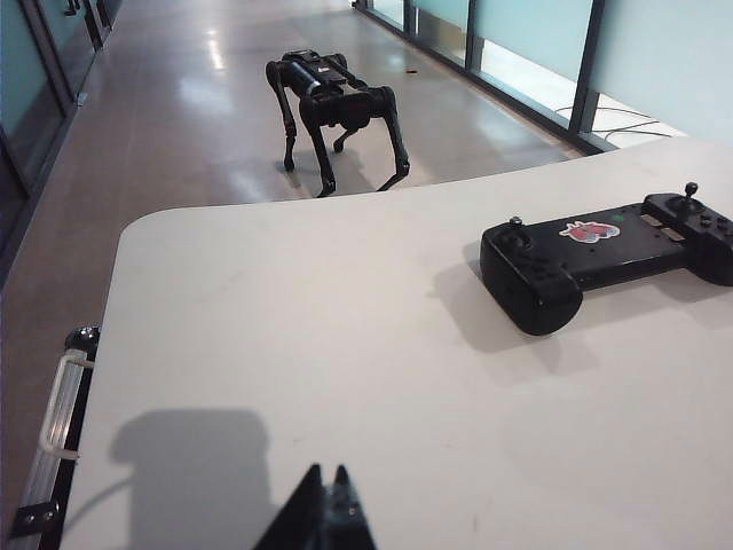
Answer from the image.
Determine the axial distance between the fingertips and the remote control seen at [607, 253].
About 320 mm.

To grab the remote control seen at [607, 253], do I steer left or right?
Right.

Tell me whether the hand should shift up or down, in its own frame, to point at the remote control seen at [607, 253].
Down.

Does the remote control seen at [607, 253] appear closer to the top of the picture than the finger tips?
Yes.

